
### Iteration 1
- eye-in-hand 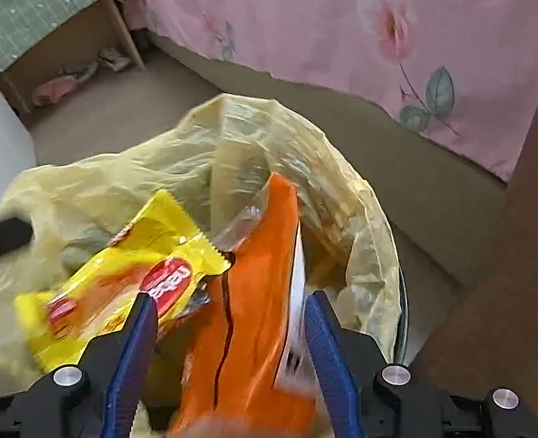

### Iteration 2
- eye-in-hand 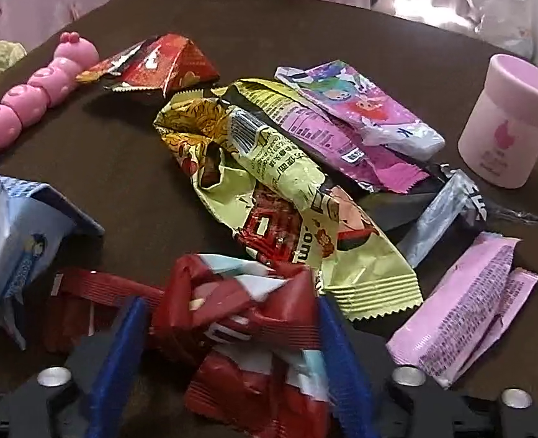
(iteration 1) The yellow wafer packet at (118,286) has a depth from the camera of 189 mm.
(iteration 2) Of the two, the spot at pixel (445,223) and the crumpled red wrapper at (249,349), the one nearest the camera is the crumpled red wrapper at (249,349).
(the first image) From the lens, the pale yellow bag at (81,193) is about 218 mm away.
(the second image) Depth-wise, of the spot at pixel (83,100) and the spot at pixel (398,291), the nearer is the spot at pixel (398,291).
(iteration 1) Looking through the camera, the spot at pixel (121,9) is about 1338 mm away.
